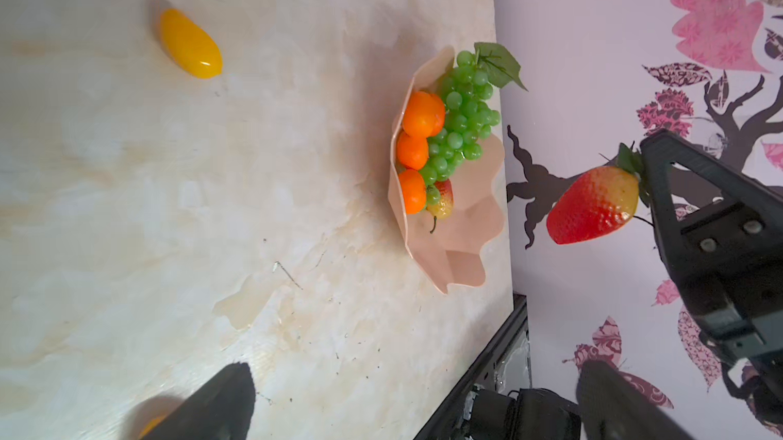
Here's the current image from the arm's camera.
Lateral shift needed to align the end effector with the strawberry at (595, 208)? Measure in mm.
right: 110 millimetres

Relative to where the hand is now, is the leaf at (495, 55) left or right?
right

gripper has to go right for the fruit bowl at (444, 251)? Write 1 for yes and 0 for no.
1

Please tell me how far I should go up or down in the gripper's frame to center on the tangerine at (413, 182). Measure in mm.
down: 65 millimetres

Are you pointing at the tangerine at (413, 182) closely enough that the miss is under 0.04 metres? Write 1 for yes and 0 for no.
0

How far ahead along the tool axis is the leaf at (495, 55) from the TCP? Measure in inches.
13.3 inches

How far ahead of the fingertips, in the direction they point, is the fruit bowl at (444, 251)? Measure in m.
0.280 metres

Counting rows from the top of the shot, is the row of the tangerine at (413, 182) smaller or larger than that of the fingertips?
smaller

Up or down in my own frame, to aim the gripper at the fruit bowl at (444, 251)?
down

